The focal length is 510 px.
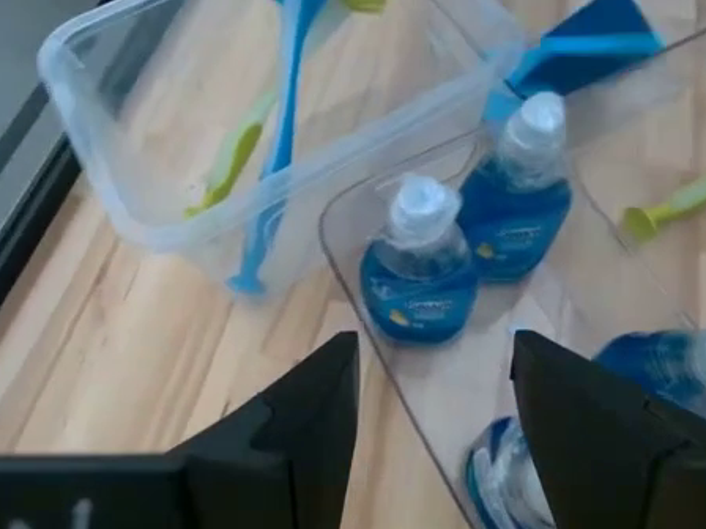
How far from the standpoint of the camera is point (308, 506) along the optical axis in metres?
0.07

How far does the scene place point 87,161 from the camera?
28.2 centimetres

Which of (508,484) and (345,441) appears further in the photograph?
(508,484)

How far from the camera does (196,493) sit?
0.04 meters

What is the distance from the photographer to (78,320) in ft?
1.34

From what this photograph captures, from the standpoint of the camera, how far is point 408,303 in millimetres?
289

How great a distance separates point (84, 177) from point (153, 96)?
0.335ft

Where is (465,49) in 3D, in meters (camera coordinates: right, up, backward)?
(0.077, 0.146, -0.343)

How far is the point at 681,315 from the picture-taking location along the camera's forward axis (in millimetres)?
362

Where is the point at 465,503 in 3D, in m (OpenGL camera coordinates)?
(0.074, -0.156, -0.325)

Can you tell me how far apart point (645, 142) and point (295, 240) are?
1.052 feet

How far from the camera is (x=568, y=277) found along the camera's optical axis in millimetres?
384

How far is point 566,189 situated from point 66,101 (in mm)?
293

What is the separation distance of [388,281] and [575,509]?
8.06 inches

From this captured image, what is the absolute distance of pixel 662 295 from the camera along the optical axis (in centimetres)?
37.0

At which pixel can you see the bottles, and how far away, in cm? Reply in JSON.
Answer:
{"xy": [418, 273], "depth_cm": 26.0}

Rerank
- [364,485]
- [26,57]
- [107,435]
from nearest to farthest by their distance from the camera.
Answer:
1. [364,485]
2. [107,435]
3. [26,57]

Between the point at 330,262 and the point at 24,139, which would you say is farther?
the point at 24,139
